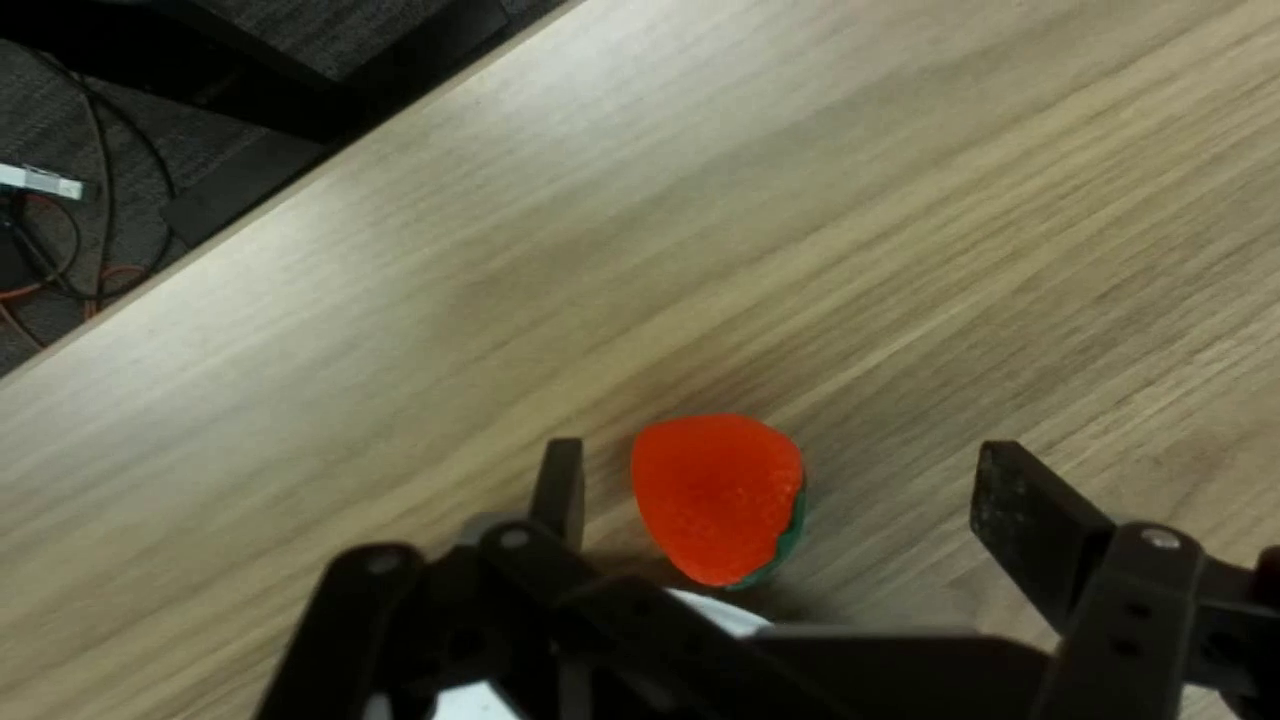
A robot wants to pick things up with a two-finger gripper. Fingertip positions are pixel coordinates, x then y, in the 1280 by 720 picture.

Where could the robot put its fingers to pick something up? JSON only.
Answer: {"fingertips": [[609, 529], [821, 422]]}

